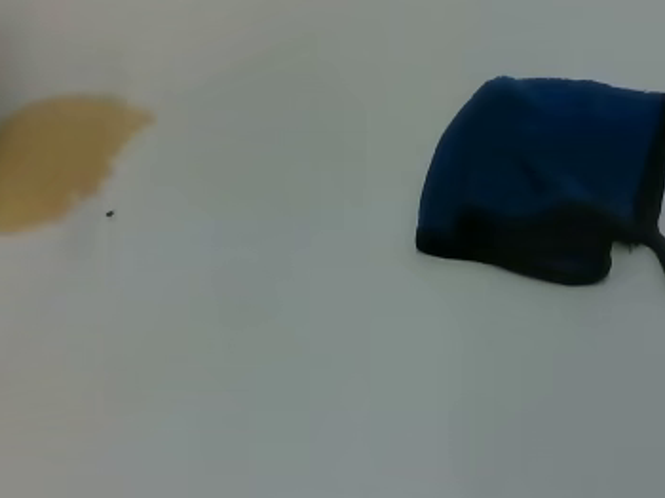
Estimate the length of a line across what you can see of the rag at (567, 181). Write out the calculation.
Physical span: about 12.2 cm
Opposite edges: (429, 167), (664, 192)
Span in the image = sqrt((664 - 429)^2 + (192 - 167)^2) = 236 px
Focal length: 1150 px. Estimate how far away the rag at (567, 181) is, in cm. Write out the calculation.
Distance = focal length * physical span / span in the image = 1150 * 12.2 / 236 = 59.4 cm
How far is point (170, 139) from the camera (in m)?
0.624
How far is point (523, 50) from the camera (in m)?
0.660
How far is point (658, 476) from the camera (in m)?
0.516
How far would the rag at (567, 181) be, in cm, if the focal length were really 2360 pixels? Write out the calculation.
Distance = focal length * physical span / span in the image = 2360 * 12.2 / 236 = 122.0 cm
